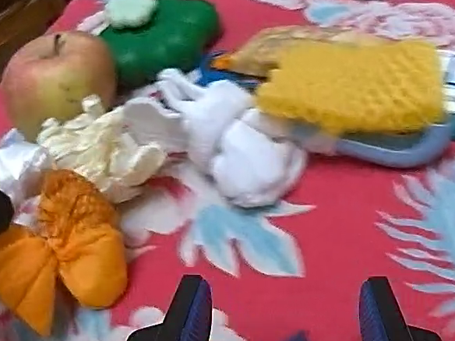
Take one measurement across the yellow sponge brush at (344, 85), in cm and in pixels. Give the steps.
Physical size ≈ 8.3 cm
Endpoints: (257, 88), (443, 82)
Size in the image = √((443 − 257)² + (88 − 82)²) = 186 px
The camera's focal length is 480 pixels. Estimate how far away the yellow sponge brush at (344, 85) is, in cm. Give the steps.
Depth = focal length × physical size ÷ size in the image = 480 × 8.3 ÷ 186 = 21.4 cm
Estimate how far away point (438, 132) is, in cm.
20.2
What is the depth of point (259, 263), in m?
0.20
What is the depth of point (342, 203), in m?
0.21
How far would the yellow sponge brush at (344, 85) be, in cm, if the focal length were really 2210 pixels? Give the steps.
Depth = focal length × physical size ÷ size in the image = 2210 × 8.3 ÷ 186 = 98.6 cm
